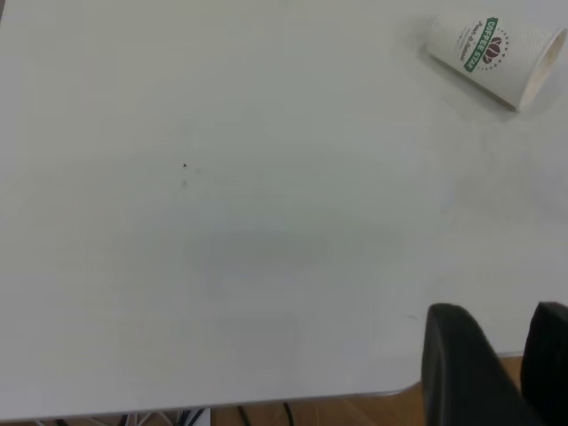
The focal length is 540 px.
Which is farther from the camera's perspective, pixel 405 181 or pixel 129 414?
pixel 405 181

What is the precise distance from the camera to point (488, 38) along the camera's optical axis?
54.9 cm

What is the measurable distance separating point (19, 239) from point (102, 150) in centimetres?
12.1

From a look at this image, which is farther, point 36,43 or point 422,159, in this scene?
point 36,43

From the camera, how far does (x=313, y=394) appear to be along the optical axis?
468 millimetres

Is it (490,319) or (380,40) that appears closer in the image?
(490,319)

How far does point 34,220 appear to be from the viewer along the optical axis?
54.4cm

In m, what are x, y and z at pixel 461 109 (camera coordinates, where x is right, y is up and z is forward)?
(0.186, 0.119, 0.594)

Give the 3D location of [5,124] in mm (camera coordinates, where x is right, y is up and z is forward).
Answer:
(-308, 103, 595)

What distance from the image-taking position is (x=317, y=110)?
0.598m

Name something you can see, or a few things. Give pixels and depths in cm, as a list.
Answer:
- cup [493,50]: 54.6 cm

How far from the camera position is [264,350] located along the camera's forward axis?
485 millimetres

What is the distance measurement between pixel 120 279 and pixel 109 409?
117 mm

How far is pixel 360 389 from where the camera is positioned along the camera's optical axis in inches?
18.48

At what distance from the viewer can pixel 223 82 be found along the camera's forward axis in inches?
24.26

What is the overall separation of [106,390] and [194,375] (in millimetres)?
76

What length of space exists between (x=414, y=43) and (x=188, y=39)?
0.265 m

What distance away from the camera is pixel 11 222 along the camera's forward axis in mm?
544
